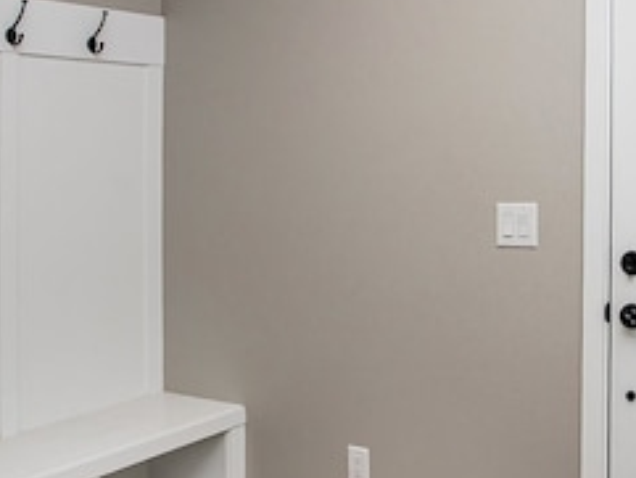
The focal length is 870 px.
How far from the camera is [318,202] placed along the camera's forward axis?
117 inches

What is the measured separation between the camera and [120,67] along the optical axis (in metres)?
3.34

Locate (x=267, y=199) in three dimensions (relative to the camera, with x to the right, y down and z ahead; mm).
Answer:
(-155, -136, 3111)

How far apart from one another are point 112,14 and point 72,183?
62cm

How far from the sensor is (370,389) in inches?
112

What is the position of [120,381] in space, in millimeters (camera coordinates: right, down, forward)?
(-686, 516, 3360)

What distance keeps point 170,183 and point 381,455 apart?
133cm

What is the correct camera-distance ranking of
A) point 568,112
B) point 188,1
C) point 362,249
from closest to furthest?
point 568,112 < point 362,249 < point 188,1

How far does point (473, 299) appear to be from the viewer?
8.38ft

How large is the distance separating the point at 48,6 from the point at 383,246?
1378mm

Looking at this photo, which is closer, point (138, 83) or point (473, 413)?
point (473, 413)

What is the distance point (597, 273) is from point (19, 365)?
1.91 meters

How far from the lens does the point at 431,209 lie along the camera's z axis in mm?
2652

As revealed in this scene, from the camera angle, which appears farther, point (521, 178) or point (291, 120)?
point (291, 120)

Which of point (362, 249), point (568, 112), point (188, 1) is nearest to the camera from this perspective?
point (568, 112)

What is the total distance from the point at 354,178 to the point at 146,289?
40.2 inches

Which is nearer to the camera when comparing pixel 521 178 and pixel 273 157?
pixel 521 178

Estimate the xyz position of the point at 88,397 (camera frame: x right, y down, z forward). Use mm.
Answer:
(-768, 552, 3257)

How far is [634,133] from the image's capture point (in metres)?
2.19

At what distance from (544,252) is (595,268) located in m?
0.16

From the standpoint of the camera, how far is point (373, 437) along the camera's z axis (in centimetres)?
283

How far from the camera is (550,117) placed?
236 cm

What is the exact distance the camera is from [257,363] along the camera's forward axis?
316cm
